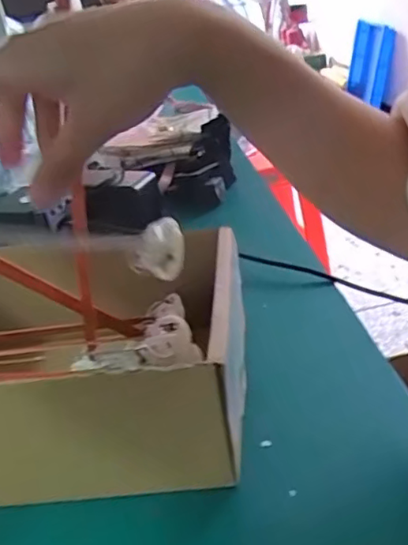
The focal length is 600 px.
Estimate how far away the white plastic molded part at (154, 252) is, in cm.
37.6
